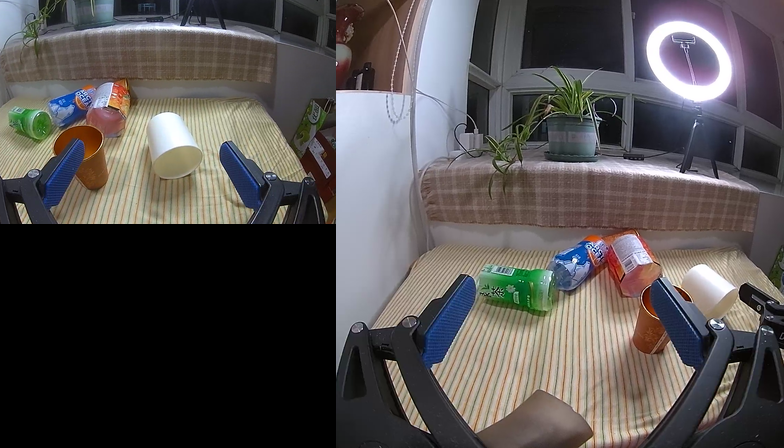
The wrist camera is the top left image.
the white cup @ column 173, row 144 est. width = 69 millimeters
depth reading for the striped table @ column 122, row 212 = 187 millimeters
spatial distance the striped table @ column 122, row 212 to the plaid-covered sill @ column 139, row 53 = 351 millimeters
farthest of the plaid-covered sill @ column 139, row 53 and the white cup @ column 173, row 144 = The plaid-covered sill
